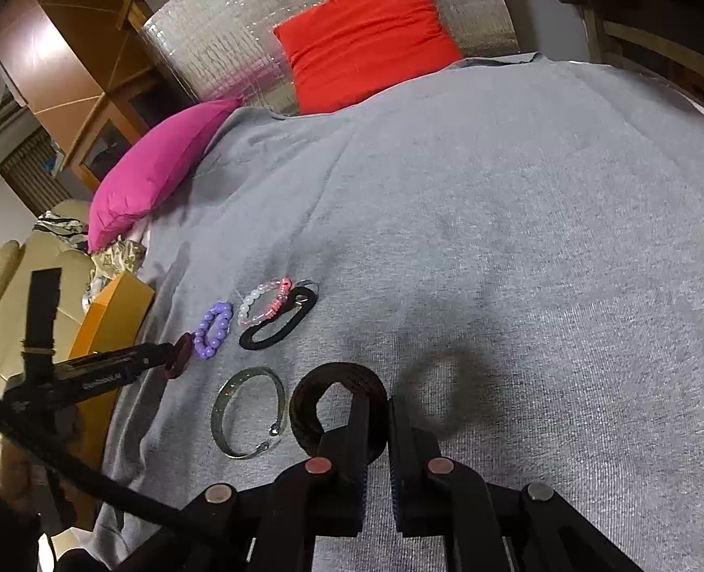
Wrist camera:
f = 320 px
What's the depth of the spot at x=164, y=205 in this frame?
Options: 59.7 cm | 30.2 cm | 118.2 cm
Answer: 59.7 cm
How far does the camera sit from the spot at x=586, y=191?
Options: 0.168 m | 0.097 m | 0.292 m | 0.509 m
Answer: 0.168 m
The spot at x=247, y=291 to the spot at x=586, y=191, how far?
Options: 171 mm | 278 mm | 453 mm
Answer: 278 mm
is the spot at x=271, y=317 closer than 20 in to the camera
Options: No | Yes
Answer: Yes
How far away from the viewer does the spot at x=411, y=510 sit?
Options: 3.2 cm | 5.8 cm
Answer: 5.8 cm
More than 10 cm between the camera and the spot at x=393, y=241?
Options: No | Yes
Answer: Yes
